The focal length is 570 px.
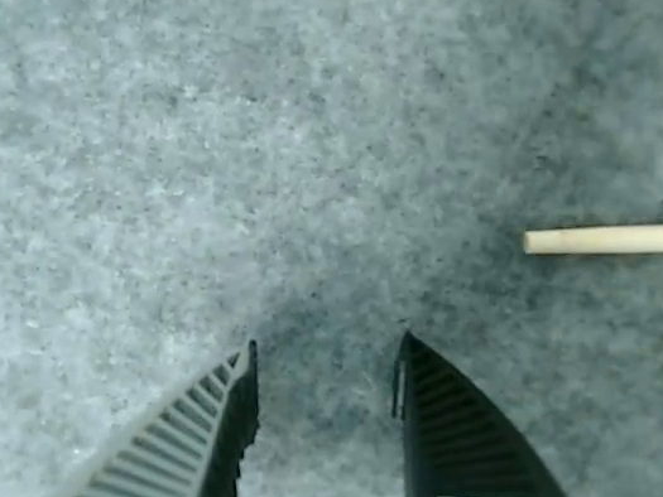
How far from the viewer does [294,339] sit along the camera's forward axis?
0.508 feet

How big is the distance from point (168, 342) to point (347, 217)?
0.06 meters

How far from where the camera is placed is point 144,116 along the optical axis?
0.14m

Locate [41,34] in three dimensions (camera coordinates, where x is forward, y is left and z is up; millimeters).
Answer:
(139, 71, 53)

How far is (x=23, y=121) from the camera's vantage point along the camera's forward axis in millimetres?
143

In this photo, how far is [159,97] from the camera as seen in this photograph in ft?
0.46

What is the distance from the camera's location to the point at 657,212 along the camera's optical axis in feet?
0.48

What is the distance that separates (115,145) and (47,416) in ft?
0.27

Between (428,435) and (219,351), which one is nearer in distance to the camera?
(428,435)

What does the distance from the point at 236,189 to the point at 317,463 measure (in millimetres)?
81

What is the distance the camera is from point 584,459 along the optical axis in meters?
0.16

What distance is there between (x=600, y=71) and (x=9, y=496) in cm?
19.9

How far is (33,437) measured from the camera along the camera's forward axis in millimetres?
163

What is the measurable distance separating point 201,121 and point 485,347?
0.09 metres

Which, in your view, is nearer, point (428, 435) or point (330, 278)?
point (428, 435)

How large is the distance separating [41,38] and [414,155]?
9.6 centimetres

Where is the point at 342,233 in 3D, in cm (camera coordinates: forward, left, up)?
(14.8, -0.3, 0.4)

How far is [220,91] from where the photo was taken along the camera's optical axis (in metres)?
0.14

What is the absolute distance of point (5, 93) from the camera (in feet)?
0.47

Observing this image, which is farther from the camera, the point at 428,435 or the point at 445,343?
the point at 445,343

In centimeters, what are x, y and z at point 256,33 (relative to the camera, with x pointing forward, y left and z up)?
(13.8, 1.8, 5.1)
